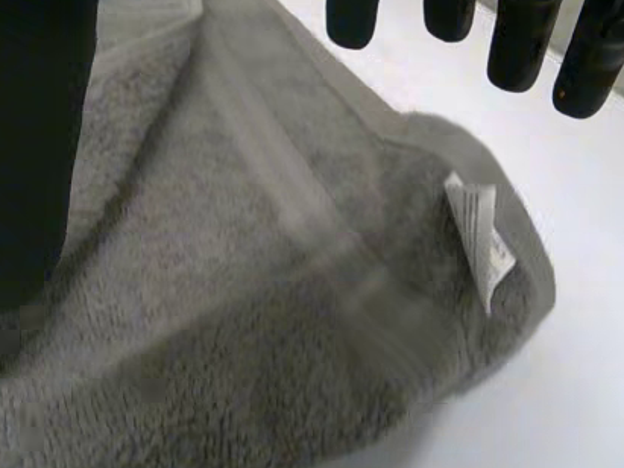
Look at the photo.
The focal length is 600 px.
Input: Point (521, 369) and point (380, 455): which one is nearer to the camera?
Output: point (380, 455)
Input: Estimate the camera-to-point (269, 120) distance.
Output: 12.4 inches
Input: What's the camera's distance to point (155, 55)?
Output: 11.4 inches
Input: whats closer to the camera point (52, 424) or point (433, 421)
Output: point (52, 424)
